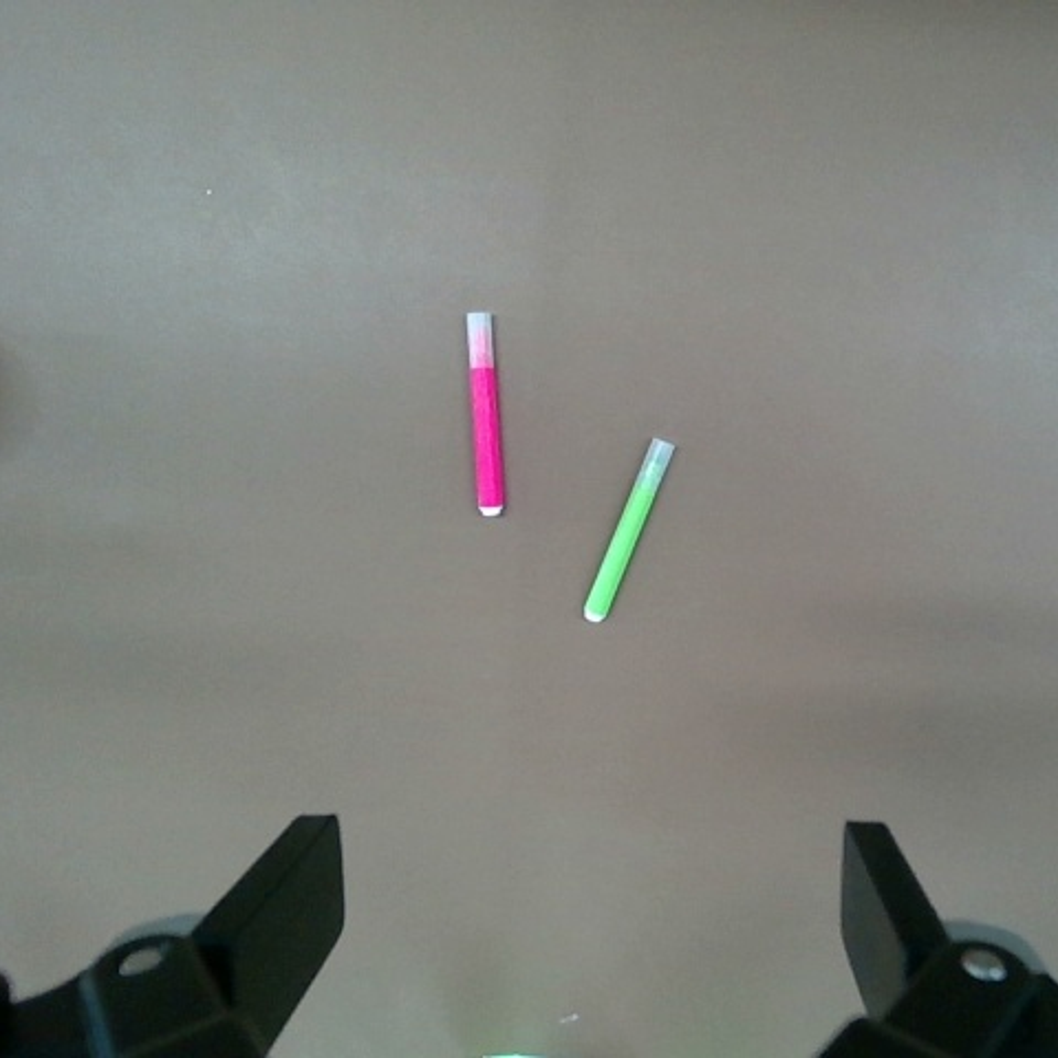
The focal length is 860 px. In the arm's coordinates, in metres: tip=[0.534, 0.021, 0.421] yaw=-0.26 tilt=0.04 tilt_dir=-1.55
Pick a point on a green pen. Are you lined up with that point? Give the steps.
Green pen: at (629, 532)
Where the gripper would land: (629, 526)
Offset right in the picture ≈ 0.000 m
Offset up in the picture ≈ -0.004 m
Picture right, in the arm's axes = (cos(yaw), sin(yaw)) = (cos(-0.26), sin(-0.26)) = (0.966, -0.257)
Picture up, in the arm's axes = (-sin(yaw), cos(yaw)) = (0.257, 0.966)
Move = offset right · picture right + offset up · picture up = 0.000 · (0.966, -0.257) + (-0.004) · (0.257, 0.966) = (-0.001, -0.004) m
New position = tip + move = (0.534, 0.021) + (-0.001, -0.004) = (0.533, 0.017) m
Distance to move = √((-0.001)² + (-0.004)²) = 0.004 m
Lined up (within 0.02 m)? 0.004 < 0.02, so yes
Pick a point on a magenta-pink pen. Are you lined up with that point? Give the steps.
Magenta-pink pen: at (486, 415)
Where the gripper would land: (629, 526)
Offset right in the picture ≈ -0.092 m
Offset up in the picture ≈ 0.076 m
Picture right, in the arm's axes = (cos(yaw), sin(yaw)) = (cos(-0.26), sin(-0.26)) = (0.966, -0.257)
Picture up, in the arm's axes = (-sin(yaw), cos(yaw)) = (0.257, 0.966)
Move = offset right · picture right + offset up · picture up = -0.092 · (0.966, -0.257) + 0.076 · (0.257, 0.966) = (-0.069, 0.097) m
New position = tip + move = (0.534, 0.021) + (-0.069, 0.097) = (0.465, 0.118) m
Distance to move = √((-0.069)² + 0.097²) = 0.119 m
Lined up (within 0.02 m)? 0.119 ≥ 0.02, so no
